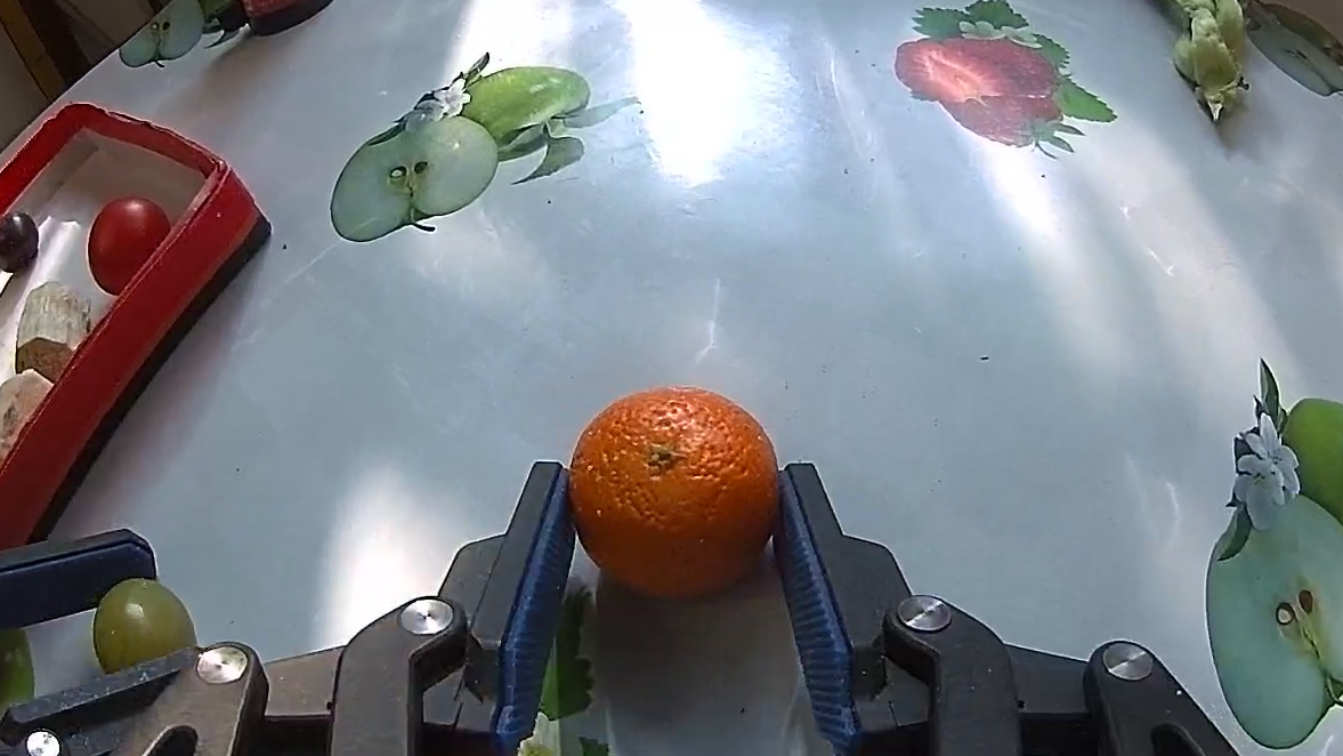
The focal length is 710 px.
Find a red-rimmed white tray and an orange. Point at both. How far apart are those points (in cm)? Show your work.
Red-rimmed white tray: at (89, 157), depth: about 25.9 cm
Orange: at (672, 476), depth: about 10.6 cm
Offset across the image: about 30.8 cm
Depth offset = 25.9 - 10.6 = 15.3 cm
Distance = sqrt(offset across the image^2 + depth offset^2) = sqrt(30.8^2 + 15.3^2) = 34.4 cm
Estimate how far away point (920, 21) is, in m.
0.228
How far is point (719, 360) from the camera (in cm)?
15.3
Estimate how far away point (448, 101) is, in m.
0.232
